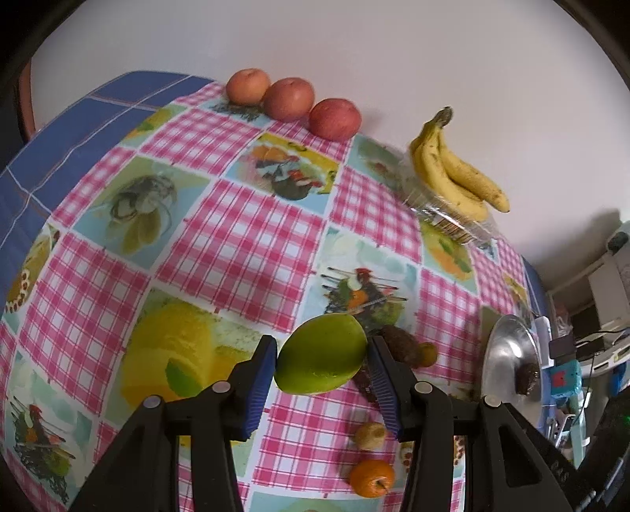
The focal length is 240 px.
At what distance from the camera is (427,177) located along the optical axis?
271 mm

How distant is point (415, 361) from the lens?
19.2 centimetres

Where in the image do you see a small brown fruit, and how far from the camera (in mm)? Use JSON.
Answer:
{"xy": [370, 435], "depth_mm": 156}

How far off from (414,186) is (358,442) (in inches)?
11.80

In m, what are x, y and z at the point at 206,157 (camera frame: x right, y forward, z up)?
(-0.127, 0.229, 0.135)

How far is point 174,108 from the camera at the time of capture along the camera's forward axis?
24.7 centimetres

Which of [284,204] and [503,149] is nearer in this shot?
[284,204]

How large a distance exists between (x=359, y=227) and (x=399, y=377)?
20.4 cm

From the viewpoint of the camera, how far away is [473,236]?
0.311 metres

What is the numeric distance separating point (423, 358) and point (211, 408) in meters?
0.199

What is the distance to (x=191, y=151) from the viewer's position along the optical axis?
22.5 centimetres

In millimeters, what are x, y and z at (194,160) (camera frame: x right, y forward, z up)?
(-139, 222, 131)

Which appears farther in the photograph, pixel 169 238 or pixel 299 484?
pixel 169 238

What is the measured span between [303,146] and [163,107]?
0.778 feet

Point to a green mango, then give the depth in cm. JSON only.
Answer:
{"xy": [322, 355], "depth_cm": 10.4}

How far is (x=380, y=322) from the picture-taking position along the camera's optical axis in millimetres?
225

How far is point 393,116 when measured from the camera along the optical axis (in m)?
0.348

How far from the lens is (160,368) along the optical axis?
139 mm

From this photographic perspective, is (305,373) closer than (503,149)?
Yes

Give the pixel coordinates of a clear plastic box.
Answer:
[449,221]
